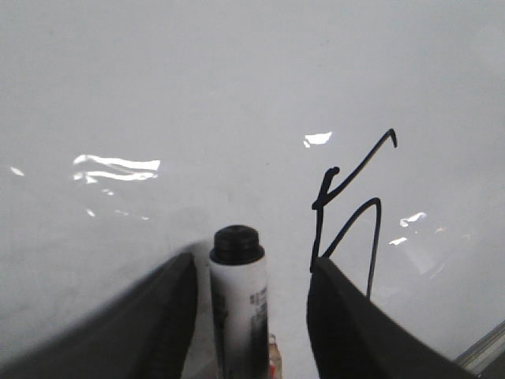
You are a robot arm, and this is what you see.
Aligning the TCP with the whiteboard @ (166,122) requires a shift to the left.
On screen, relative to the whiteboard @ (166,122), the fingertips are lower.
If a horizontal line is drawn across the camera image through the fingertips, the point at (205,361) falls below it.
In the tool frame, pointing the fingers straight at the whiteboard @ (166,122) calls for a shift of 0.025 meters left and 0.045 meters up.
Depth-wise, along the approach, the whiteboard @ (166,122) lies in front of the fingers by 0.017 meters.
